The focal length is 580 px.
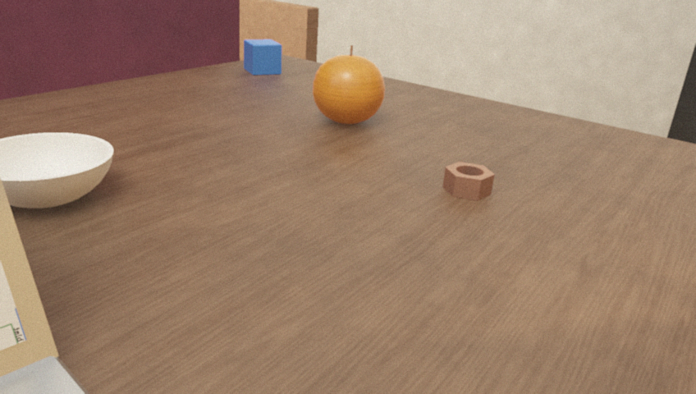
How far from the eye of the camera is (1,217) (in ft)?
0.741

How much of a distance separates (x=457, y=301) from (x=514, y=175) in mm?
209

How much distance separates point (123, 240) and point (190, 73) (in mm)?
442

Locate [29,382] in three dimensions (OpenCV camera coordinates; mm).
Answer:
(-119, 69, 218)

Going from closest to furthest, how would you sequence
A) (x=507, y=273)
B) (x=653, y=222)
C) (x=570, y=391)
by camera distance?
1. (x=570, y=391)
2. (x=507, y=273)
3. (x=653, y=222)

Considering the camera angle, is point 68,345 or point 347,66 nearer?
point 68,345

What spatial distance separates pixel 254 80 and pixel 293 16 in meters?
1.110

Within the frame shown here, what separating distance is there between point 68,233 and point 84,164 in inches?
3.28

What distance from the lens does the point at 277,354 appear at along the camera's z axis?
260 millimetres

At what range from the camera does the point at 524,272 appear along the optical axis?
1.121ft

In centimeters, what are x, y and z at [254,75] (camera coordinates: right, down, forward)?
(-12.1, -15.7, 75.4)

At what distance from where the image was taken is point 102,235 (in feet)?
1.137

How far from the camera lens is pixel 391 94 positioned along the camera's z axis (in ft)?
2.332

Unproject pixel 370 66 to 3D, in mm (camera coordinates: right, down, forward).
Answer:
(22, -125, 559)

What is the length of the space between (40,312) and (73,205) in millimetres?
164

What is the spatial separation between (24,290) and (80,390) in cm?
4.6

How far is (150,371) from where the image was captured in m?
0.245

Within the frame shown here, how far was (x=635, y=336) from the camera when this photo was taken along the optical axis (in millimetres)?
291

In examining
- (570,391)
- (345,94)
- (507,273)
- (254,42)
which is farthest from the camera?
(254,42)

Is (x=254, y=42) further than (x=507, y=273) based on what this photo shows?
Yes

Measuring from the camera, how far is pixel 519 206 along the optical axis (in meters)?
0.428

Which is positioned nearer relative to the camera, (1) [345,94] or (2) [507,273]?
(2) [507,273]

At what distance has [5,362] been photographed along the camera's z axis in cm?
22.1
